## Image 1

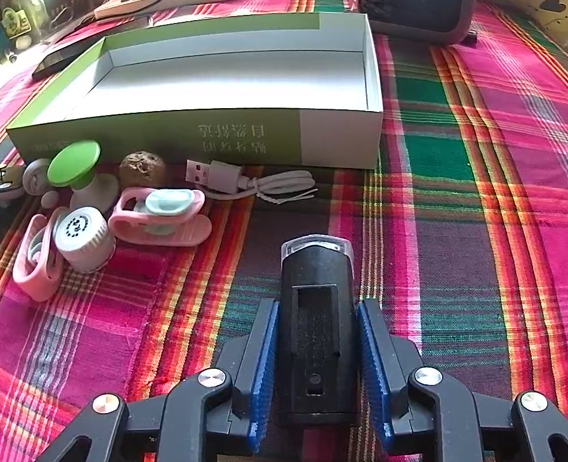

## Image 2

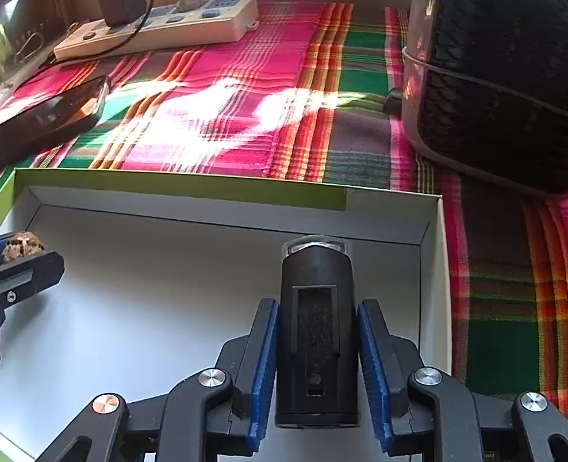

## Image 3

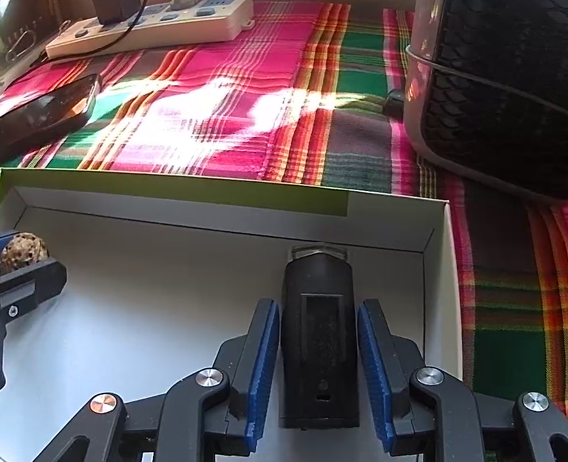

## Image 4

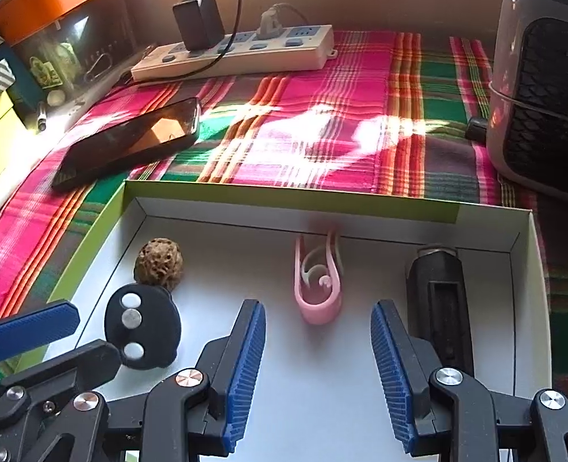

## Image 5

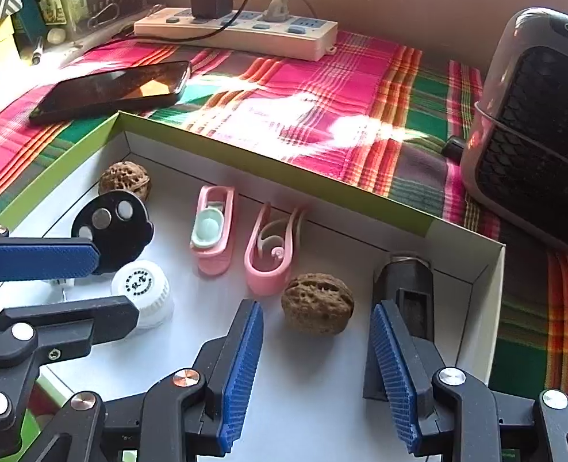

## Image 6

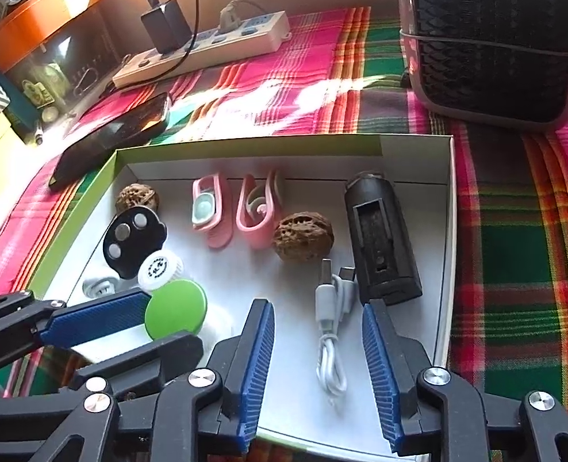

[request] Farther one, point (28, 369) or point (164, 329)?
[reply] Point (28, 369)
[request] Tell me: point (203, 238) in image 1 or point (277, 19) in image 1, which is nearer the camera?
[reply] Point (203, 238) in image 1
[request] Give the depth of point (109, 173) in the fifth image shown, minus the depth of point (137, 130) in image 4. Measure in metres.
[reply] -0.130 m
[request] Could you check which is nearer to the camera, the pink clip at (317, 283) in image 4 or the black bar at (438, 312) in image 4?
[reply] The black bar
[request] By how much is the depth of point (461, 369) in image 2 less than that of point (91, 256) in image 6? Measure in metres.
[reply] 0.116 m
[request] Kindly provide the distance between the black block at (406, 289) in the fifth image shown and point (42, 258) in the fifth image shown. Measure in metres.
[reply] Approx. 0.153 m
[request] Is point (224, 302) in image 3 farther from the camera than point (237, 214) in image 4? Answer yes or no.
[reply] No
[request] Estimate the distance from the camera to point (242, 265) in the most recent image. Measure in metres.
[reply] Approx. 0.192 m
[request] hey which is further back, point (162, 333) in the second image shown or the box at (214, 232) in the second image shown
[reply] The box at (214, 232) in the second image shown
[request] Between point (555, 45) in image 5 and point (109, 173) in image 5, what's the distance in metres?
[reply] Approx. 0.242 m
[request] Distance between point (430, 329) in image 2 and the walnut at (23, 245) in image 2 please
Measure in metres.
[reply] Approx. 0.188 m
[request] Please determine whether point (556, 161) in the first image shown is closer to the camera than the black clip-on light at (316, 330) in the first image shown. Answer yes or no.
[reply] No
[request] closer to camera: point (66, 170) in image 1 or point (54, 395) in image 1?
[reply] Point (54, 395) in image 1
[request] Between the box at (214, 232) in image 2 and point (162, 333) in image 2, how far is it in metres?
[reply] Approx. 0.055 m
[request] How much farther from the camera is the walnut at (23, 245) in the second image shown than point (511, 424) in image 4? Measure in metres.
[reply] 0.084 m
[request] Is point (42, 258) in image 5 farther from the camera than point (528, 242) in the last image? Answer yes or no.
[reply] No
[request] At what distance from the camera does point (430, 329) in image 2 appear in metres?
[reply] Approx. 0.118 m
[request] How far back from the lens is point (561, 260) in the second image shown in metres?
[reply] Approx. 0.140 m
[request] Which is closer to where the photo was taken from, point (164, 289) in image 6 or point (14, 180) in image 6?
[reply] Point (164, 289) in image 6
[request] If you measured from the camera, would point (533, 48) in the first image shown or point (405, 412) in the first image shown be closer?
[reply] Point (405, 412) in the first image shown
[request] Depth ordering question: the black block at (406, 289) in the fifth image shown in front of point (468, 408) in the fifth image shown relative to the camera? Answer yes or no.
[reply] No
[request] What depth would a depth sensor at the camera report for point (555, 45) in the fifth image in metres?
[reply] Approx. 0.115 m
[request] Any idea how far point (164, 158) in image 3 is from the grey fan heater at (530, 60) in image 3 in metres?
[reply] Approx. 0.195 m
